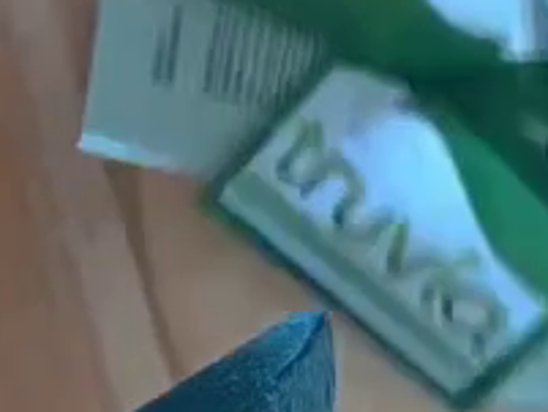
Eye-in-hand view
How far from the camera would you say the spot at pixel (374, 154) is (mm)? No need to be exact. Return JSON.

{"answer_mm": 125}

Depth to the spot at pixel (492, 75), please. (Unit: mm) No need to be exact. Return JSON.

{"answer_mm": 116}

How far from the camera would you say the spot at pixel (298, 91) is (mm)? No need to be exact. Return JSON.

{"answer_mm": 125}

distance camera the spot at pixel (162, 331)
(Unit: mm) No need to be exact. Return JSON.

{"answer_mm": 146}

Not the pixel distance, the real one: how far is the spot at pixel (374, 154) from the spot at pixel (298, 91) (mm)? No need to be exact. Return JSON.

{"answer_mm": 14}

